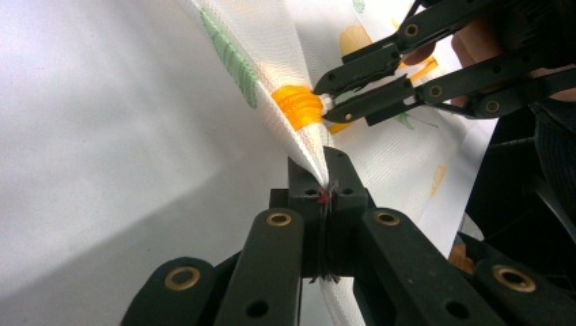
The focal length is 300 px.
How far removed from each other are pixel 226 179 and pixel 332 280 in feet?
0.208

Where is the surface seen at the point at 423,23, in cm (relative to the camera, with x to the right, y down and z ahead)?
(6.0, -6.2, 13.1)

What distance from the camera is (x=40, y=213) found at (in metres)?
0.084

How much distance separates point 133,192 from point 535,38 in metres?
0.176

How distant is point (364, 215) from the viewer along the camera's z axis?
0.072 metres

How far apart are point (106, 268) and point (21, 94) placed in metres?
0.061

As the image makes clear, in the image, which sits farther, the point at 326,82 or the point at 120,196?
the point at 326,82

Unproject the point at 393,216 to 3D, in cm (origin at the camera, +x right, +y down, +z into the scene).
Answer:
(2.6, 1.3, 7.2)

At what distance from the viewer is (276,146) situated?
6.02 inches

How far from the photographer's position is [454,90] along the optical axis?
0.443ft

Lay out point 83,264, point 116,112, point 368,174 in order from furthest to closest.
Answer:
point 368,174 > point 116,112 > point 83,264

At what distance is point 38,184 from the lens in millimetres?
87

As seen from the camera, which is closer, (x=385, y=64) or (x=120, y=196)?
(x=120, y=196)

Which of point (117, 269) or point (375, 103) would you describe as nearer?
point (117, 269)

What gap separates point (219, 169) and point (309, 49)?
124 mm

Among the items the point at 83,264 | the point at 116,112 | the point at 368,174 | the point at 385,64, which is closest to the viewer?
the point at 83,264

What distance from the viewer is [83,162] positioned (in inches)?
3.78

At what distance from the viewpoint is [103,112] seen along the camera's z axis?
0.106 metres

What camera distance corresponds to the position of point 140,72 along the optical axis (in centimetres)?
12.1

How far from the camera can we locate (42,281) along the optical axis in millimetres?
79

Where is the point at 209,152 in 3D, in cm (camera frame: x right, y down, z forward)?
(-3.4, -0.5, 12.8)

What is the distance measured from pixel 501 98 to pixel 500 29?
3.8cm
